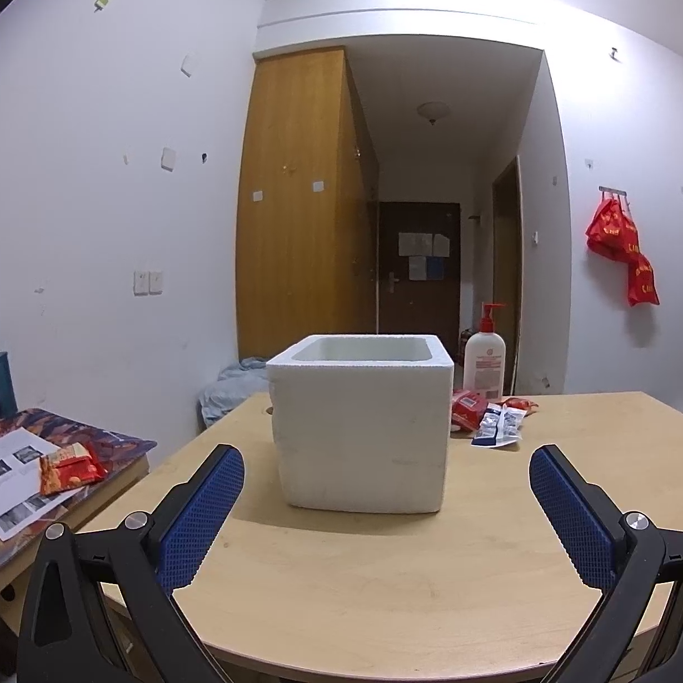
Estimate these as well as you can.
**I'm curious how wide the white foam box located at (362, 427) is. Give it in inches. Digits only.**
6.7

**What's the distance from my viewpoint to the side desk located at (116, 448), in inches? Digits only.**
15.8

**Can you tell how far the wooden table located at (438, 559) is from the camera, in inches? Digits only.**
10.2

